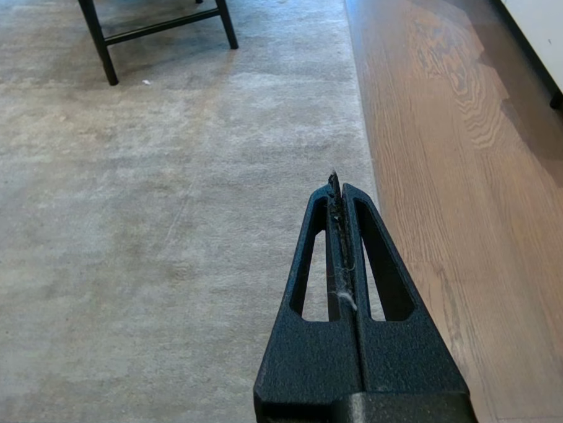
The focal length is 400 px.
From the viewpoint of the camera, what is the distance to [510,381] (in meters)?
0.668

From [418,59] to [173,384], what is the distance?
114.1cm

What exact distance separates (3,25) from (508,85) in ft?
5.822

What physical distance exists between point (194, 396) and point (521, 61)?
4.298ft

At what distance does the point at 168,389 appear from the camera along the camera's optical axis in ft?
2.333

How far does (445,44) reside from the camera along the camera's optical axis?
1298mm

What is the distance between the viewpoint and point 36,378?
0.751 meters

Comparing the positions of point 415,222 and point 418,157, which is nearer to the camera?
point 415,222

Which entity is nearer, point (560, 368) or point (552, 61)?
point (560, 368)

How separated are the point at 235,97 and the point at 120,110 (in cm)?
33.4

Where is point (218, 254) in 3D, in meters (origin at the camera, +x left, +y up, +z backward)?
(0.133, -0.093, -0.871)

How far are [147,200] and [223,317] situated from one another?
369 millimetres

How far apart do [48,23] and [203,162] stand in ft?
3.309

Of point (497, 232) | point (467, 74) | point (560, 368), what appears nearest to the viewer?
point (560, 368)

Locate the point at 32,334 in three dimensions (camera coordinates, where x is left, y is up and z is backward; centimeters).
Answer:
(48.1, -23.9, -80.1)

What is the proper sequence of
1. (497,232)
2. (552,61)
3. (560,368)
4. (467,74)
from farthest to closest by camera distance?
(467,74) > (552,61) > (497,232) > (560,368)

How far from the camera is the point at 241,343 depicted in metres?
0.748

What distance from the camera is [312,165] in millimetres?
1007

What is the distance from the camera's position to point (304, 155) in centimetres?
102.7

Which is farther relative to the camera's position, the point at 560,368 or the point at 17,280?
the point at 17,280

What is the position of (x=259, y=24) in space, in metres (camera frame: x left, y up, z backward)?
(0.073, 0.659, -1.439)

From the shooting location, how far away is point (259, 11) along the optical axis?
1496 millimetres

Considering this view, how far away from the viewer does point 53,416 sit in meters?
0.637
